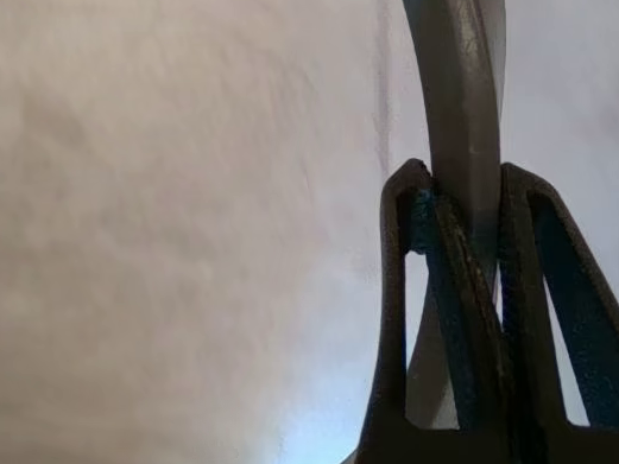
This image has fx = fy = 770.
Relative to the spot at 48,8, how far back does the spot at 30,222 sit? Roughly 6.4 cm
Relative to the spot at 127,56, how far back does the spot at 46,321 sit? Roughly 9.3 cm
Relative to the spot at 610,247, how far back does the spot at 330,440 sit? Roughly 10.2 cm
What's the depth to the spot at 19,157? Roughly 29.8 cm
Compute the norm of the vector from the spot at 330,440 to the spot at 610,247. Roughly 19.6 cm
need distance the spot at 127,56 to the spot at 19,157 Roughly 6.3 cm
